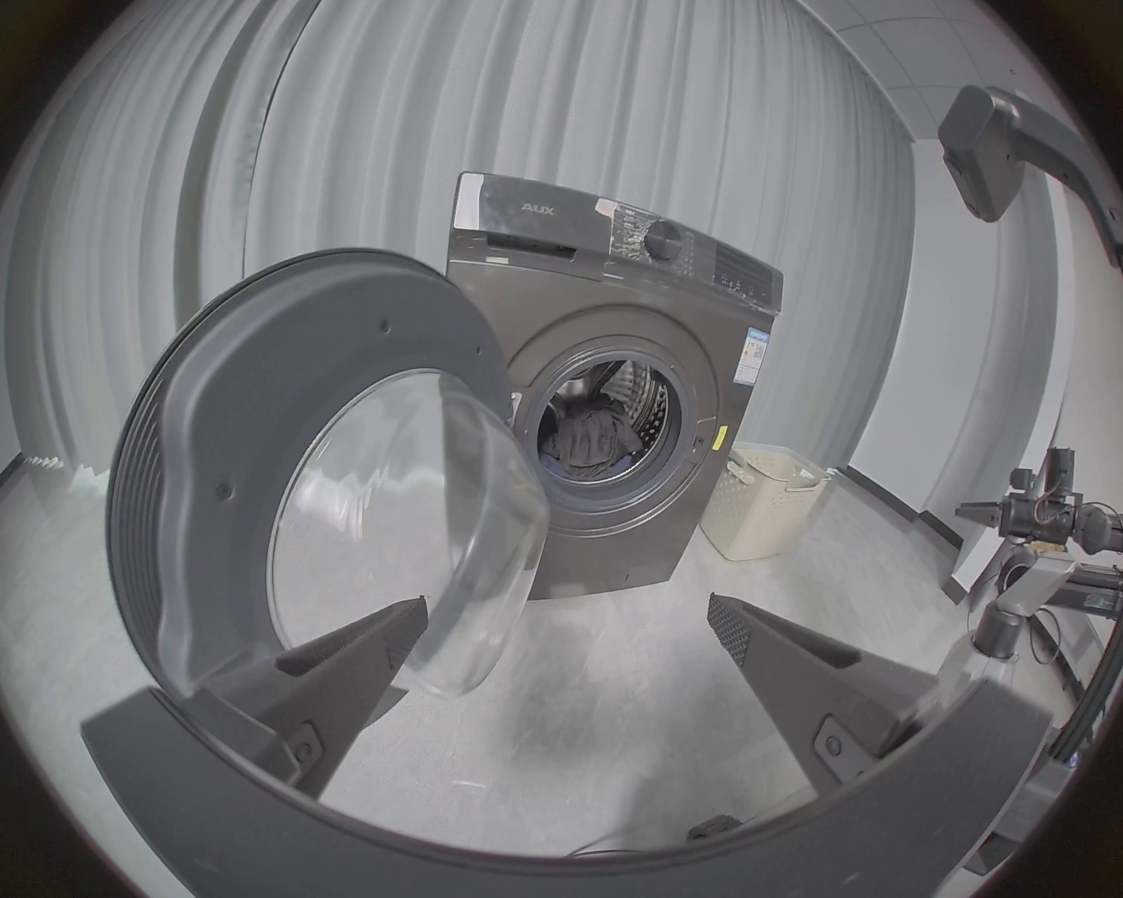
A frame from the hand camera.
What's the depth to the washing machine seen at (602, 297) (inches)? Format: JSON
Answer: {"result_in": 16.3}
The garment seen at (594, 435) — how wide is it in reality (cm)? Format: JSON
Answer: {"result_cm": 20.2}
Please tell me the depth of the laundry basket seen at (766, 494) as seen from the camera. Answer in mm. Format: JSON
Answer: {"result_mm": 803}
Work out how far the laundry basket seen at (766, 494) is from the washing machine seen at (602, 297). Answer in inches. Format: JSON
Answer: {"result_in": 30.4}
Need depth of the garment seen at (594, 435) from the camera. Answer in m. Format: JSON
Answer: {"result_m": 0.681}
